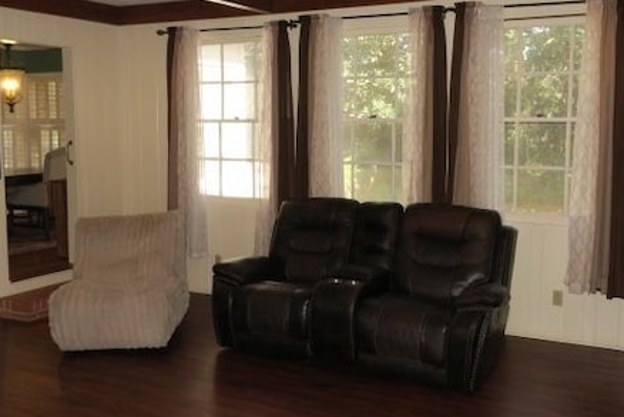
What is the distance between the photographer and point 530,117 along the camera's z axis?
16.2 ft

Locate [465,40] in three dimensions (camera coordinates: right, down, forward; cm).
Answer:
(104, -115, 490)

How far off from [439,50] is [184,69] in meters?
2.24

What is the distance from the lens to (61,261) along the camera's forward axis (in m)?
6.92

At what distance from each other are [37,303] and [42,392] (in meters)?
1.54

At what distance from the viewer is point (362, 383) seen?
416 centimetres

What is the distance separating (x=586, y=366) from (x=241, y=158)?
3.13 metres

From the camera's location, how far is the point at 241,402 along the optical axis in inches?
153

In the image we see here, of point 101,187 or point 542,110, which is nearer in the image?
point 542,110

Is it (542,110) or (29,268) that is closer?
(542,110)

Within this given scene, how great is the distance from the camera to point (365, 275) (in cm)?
448

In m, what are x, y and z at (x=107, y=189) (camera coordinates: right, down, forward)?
(-1.86, -0.17, 6.55)

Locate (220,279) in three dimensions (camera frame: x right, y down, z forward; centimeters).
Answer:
(-59, 46, 466)

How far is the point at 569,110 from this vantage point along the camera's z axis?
4.81 metres

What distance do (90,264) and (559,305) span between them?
3.22 meters

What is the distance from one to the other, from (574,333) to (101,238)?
3308 mm

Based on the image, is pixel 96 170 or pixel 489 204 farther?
pixel 96 170

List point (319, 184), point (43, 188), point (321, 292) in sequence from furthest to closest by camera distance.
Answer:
point (43, 188)
point (319, 184)
point (321, 292)

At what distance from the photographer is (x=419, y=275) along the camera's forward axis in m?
4.53

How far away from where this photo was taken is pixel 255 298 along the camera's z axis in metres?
4.49

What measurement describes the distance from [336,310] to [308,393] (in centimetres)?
50

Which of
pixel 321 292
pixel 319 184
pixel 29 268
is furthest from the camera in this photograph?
pixel 29 268

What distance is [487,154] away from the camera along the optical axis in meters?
4.92
